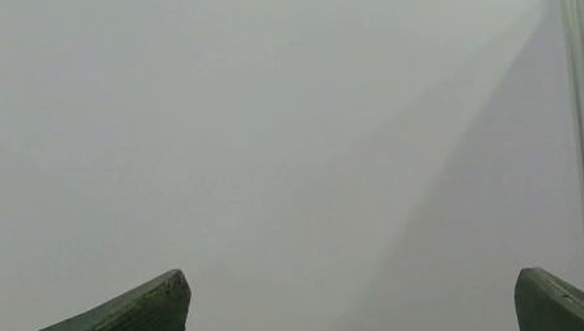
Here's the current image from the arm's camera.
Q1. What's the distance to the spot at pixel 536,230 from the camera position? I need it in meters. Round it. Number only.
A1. 0.87

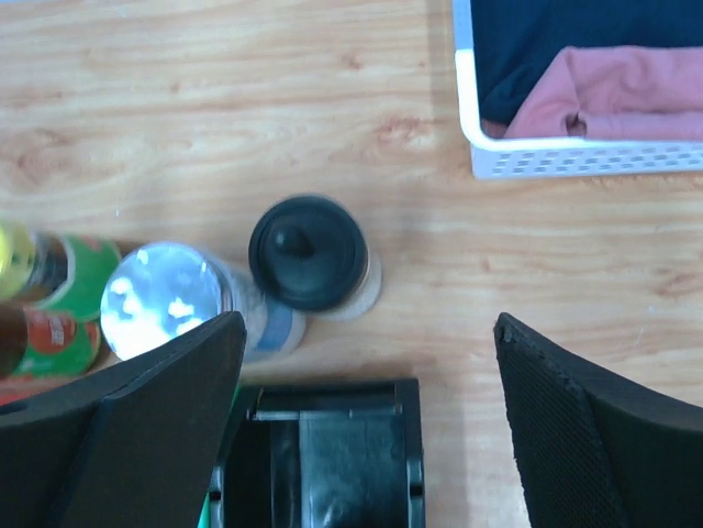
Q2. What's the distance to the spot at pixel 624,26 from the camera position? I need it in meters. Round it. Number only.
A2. 0.29

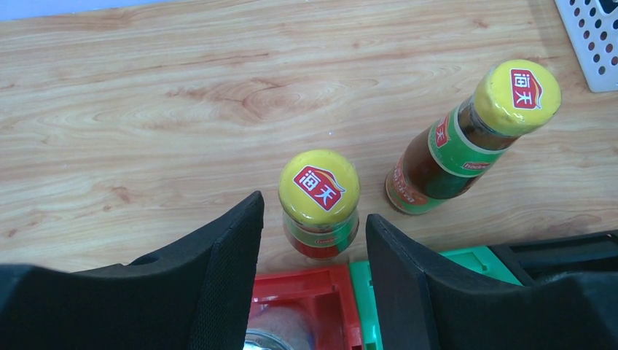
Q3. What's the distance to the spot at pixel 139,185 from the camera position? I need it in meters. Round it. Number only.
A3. 0.32

